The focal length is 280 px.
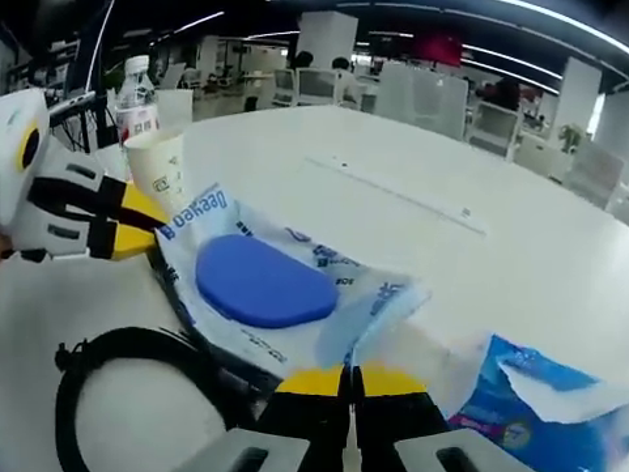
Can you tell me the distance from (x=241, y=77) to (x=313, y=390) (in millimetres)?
5585

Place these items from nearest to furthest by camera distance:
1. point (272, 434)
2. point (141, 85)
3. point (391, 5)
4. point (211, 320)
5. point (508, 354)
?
point (272, 434), point (508, 354), point (211, 320), point (141, 85), point (391, 5)

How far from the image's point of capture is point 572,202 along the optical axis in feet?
1.579

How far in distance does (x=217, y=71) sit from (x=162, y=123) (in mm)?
3720

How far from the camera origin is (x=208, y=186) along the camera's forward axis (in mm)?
342

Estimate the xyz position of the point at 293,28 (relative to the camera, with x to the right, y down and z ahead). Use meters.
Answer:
(-0.495, -3.753, 4.011)

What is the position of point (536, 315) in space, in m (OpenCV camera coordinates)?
(0.197, 0.072, 0.184)

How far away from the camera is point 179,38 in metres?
3.888

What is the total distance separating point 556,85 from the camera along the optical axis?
10.136 ft

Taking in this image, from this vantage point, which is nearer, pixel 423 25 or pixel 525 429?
pixel 525 429

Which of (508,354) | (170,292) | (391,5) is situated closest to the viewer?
(508,354)

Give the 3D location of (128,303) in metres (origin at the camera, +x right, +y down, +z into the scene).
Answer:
(-0.145, 0.050, 0.175)

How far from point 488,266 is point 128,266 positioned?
13.53 inches

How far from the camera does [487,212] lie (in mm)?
345

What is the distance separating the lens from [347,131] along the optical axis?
645 millimetres

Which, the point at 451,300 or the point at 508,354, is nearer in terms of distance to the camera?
the point at 508,354

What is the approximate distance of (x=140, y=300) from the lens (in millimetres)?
180

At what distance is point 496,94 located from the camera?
1866mm

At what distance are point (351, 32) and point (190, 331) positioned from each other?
512.3 centimetres

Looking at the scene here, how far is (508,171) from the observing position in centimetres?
56.7

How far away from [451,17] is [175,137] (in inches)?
201.32

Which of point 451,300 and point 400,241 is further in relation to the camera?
point 400,241

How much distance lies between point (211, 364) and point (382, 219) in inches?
9.04
